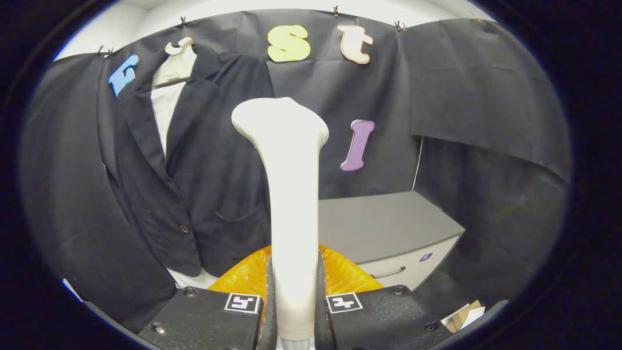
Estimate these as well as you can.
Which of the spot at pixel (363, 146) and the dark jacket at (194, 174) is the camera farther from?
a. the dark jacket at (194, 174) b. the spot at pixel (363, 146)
b.
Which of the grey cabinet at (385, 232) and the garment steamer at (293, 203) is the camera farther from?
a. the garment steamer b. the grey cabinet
b.
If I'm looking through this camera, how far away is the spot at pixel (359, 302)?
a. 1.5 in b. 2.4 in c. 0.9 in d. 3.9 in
b.
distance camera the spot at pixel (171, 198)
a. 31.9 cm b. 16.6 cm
a.
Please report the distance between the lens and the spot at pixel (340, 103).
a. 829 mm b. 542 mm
a.
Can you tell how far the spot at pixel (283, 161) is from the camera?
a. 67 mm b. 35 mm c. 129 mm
c.
